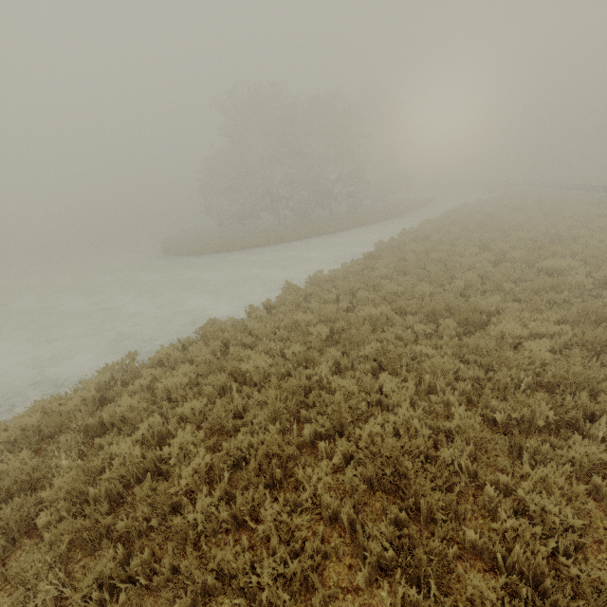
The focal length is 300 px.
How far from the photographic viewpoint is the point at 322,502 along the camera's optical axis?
3.73 m

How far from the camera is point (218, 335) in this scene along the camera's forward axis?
8.59m

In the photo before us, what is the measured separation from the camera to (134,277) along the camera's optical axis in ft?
74.1

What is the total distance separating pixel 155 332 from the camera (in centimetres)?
1151

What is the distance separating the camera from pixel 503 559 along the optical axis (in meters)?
3.05

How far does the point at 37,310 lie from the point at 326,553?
68.4 ft

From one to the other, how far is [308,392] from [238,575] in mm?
3203

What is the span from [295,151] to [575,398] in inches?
1339

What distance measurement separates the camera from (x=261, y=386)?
6523 millimetres

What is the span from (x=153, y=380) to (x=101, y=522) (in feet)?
12.6

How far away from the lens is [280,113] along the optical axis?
34375 millimetres

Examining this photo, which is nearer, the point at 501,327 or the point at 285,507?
the point at 285,507

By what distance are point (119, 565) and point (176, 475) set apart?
99 cm

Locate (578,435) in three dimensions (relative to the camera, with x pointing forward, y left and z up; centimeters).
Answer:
(407, -369, -178)

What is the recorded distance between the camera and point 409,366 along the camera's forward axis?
20.5ft

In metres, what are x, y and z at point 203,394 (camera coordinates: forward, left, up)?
(6.27, 2.07, -1.87)

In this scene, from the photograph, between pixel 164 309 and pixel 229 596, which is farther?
pixel 164 309

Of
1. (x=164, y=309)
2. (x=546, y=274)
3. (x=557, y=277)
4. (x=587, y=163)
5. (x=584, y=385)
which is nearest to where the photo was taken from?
(x=584, y=385)

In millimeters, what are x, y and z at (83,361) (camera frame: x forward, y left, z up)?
(9820, 7104, -1887)

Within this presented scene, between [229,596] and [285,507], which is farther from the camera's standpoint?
[285,507]

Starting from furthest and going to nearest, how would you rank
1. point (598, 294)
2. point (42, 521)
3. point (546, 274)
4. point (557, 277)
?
point (546, 274) > point (557, 277) > point (598, 294) > point (42, 521)

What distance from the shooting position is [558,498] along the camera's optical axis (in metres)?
3.27
